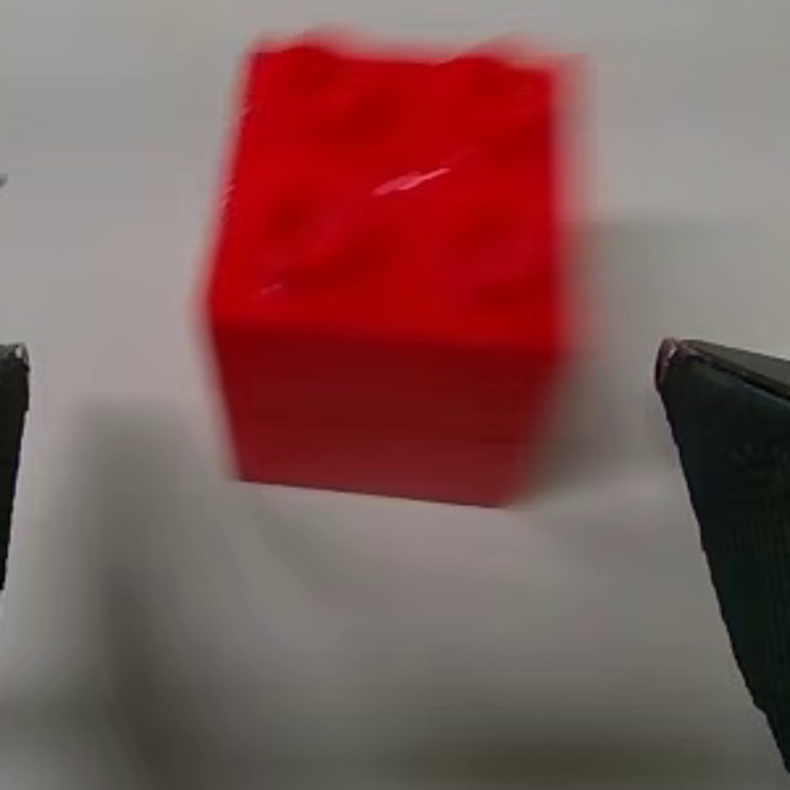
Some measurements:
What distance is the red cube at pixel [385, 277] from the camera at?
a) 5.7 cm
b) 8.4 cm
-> b) 8.4 cm
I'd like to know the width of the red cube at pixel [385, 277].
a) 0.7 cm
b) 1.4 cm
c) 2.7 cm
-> c) 2.7 cm
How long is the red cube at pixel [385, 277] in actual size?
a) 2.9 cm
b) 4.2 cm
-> b) 4.2 cm
